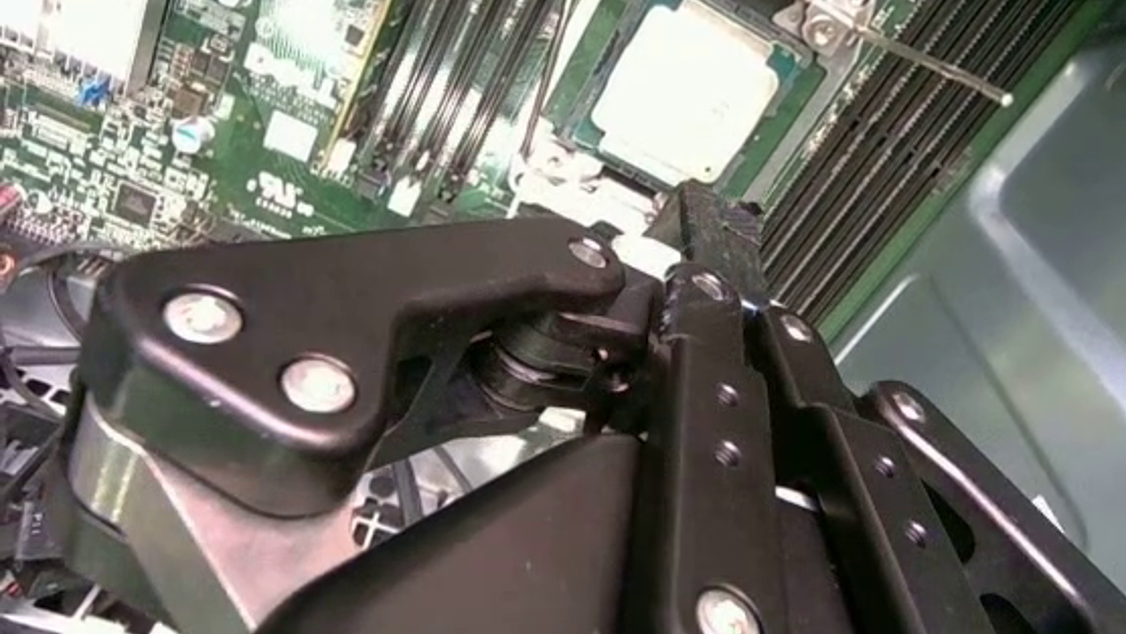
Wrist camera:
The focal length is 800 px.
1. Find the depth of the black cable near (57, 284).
Depth: 10.2 in.
